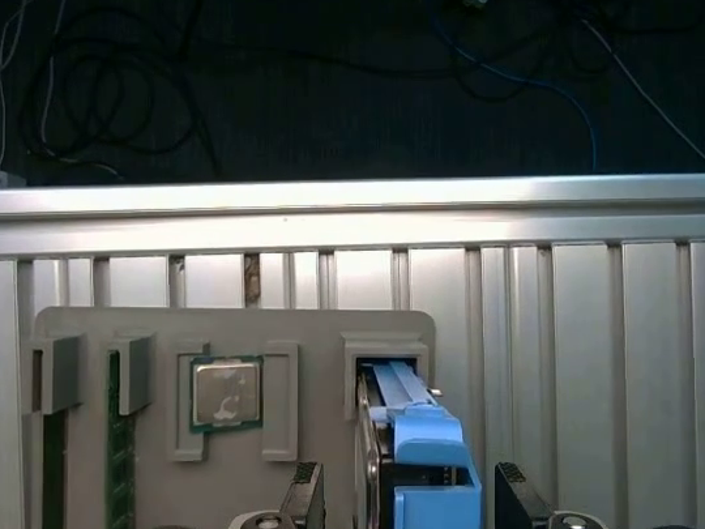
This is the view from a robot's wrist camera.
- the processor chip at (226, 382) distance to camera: 26 centimetres
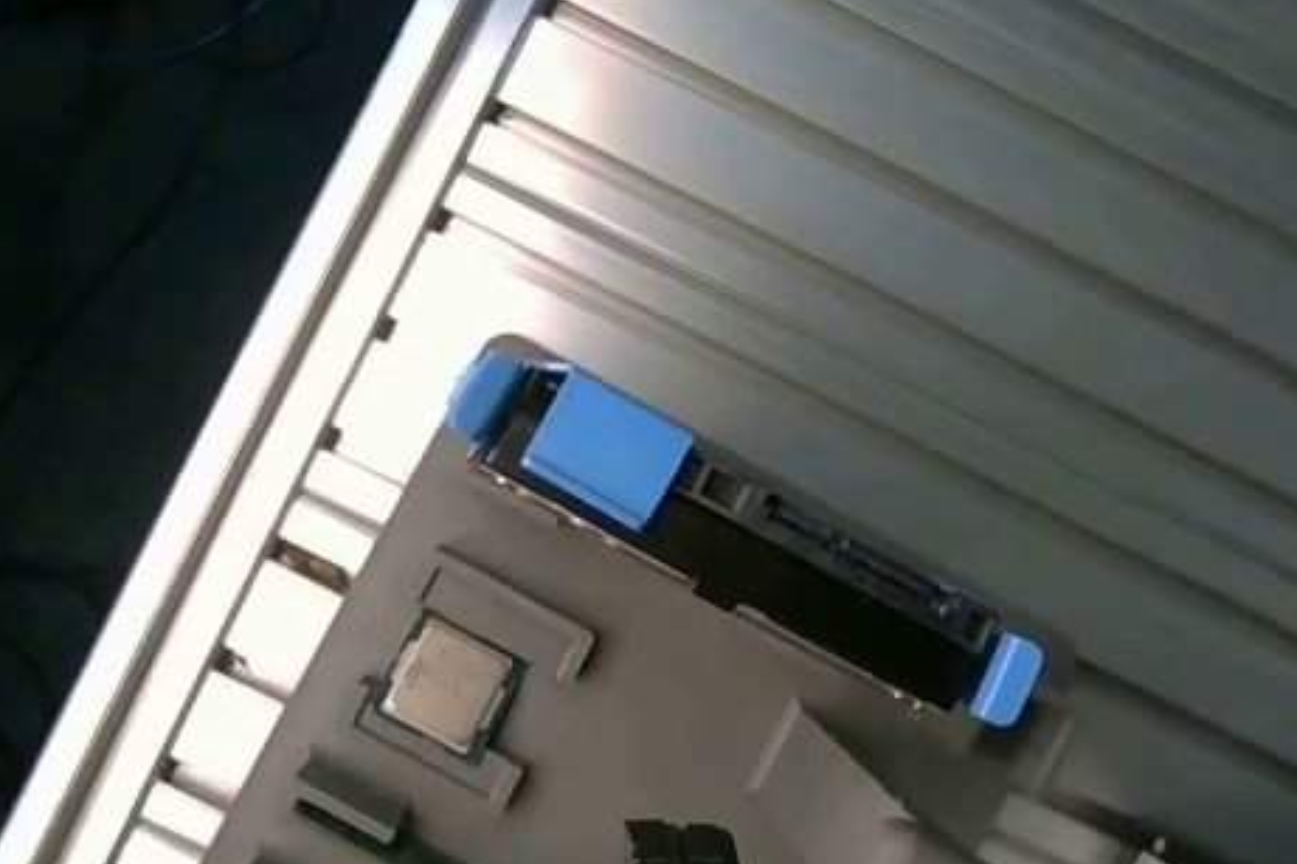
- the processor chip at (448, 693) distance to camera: 34 centimetres
